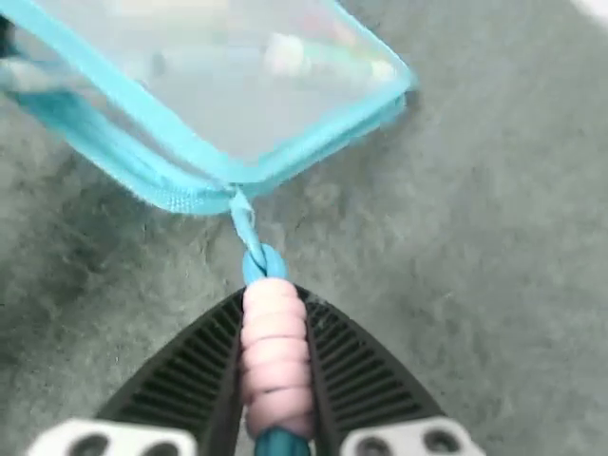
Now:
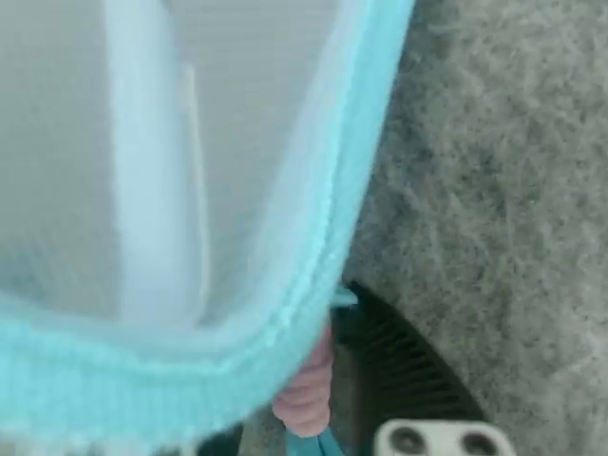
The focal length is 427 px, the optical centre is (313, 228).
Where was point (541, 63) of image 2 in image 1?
[426, 160]
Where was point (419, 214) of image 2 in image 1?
[374, 224]
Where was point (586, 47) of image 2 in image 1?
[447, 153]
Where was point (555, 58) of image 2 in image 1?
[432, 158]
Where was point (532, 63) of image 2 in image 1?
[421, 160]
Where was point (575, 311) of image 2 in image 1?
[451, 270]
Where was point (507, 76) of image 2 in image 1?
[410, 166]
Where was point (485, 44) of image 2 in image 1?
[400, 153]
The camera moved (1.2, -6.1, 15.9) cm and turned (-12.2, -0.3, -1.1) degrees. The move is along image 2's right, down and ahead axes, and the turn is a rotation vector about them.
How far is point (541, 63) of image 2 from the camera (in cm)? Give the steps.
Same point in image 1: (426, 160)
Lens distortion: small
Without the rotation = (426, 160) rotated by (12.2, 0.3, 1.1) degrees = (437, 64)
Disparity in x = 437 - 541 = -104 px
Pixels from centre = 437 - 313 = 124 px
Depth = (focal length × move right - pixels from centre × move ahead) / disparity = (427 × 1.2 - 124 × 15.9) / (-104) = (512.4 - 1971.6) / (-104) = -1459.2 / (-104) = 14.0 cm
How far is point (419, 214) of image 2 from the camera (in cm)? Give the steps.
Same point in image 1: (374, 224)
Lens distortion: small
Without the rotation = (374, 224) rotated by (12.2, 0.3, 1.1) degrees = (379, 133)
Disparity in y = 133 - 214 = -81 px
Pixels from centre = 133 - 228 = -95 px
Depth = (focal length × move down - pixels from centre × move ahead) / disparity = (427 × (-6.1) - (-95) × 15.9) / (-81) = (-2604.7 - (-1510.5)) / (-81) = -1094.2 / (-81) = 13.5 cm
